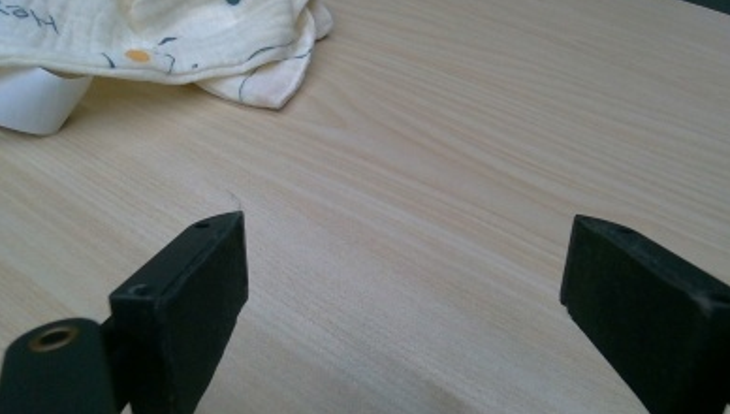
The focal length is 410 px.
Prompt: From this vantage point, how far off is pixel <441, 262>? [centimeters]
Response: Pixel <441, 262> appears at a camera distance of 16.0 centimeters.

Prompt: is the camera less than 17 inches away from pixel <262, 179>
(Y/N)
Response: Y.

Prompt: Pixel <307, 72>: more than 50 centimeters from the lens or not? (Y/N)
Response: N.

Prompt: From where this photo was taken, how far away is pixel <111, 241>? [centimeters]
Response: The depth of pixel <111, 241> is 14.7 centimeters.

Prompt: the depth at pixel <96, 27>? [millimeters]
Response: The camera sees pixel <96, 27> at a depth of 195 millimeters.

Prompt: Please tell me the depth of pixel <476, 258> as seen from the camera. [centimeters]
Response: The camera is separated from pixel <476, 258> by 16.3 centimeters.

